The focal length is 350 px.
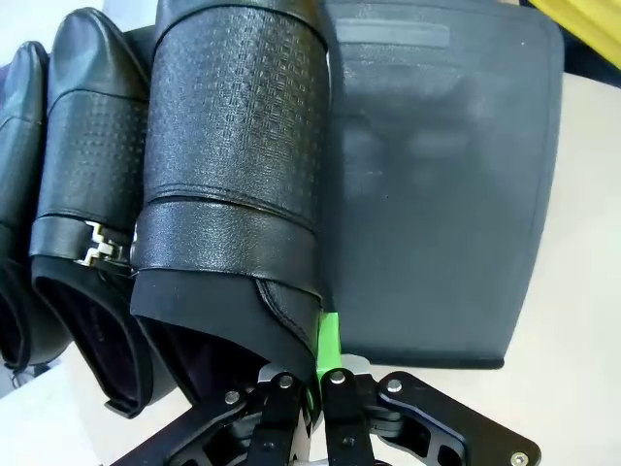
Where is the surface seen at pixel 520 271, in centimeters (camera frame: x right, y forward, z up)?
(13.9, 20.5, -2.2)

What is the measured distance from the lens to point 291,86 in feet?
0.389

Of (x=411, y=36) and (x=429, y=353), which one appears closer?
(x=411, y=36)

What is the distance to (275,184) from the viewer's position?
0.367 feet

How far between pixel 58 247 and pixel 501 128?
0.830ft

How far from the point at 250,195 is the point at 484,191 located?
149 mm

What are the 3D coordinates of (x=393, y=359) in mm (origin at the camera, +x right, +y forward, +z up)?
(61, 247, -90)

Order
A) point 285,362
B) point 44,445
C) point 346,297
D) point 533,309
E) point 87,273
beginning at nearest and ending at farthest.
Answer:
point 285,362 → point 87,273 → point 346,297 → point 533,309 → point 44,445

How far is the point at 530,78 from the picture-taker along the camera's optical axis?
159 mm

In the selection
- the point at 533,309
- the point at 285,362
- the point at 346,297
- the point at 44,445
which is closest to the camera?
the point at 285,362

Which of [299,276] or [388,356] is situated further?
[388,356]

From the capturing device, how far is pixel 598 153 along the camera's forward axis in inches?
9.75

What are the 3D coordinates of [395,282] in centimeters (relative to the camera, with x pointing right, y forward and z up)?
(5.4, 22.4, -2.8)

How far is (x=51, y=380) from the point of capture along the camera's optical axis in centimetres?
42.3

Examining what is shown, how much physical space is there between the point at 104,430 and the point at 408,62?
0.585 metres

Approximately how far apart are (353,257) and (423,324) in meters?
0.071

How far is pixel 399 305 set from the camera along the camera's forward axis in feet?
0.754

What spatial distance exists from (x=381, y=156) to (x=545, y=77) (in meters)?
0.112

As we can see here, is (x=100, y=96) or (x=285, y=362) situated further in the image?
(x=100, y=96)

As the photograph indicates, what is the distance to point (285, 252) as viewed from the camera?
110 millimetres

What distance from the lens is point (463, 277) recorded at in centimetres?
21.4

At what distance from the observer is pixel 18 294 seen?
19.1cm

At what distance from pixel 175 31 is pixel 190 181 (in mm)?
68
